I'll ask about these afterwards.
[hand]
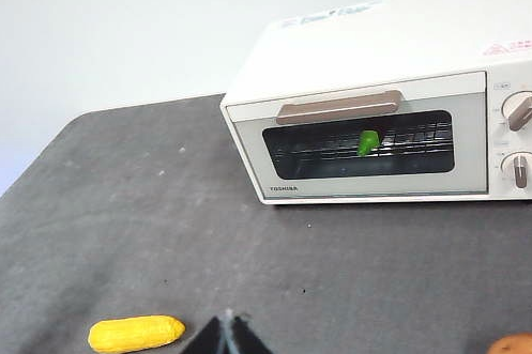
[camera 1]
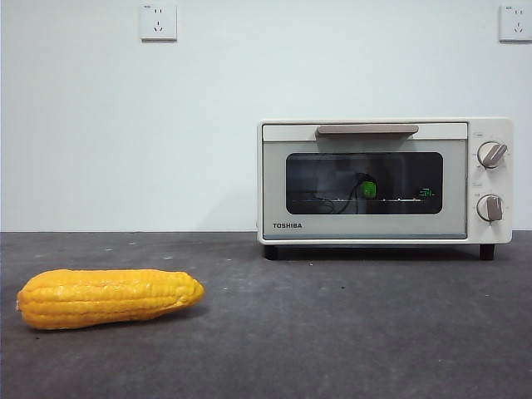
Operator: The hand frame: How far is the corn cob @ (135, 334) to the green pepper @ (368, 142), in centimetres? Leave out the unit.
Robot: 37.3
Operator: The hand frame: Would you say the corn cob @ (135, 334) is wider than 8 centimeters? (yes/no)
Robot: no
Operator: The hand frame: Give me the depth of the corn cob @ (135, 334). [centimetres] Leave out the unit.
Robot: 61.1
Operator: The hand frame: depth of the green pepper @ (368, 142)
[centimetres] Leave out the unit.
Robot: 58.3
